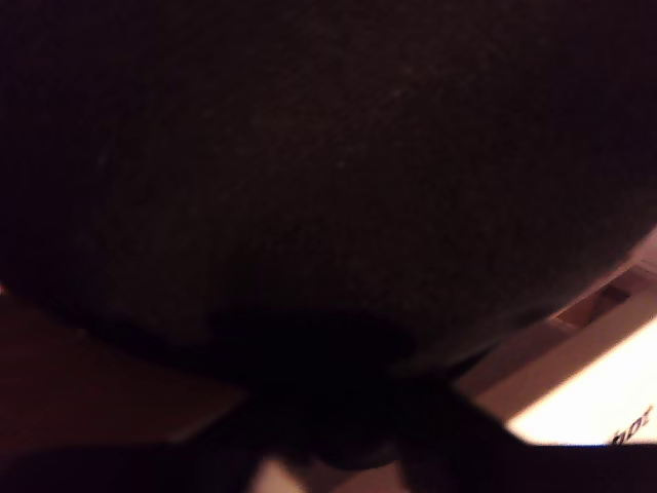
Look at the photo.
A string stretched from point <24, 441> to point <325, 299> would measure 7 cm.
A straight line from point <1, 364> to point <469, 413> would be 10 cm long.
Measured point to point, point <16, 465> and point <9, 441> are 5 cm apart.
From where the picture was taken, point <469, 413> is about 9 cm away.
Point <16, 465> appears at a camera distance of 6 cm.
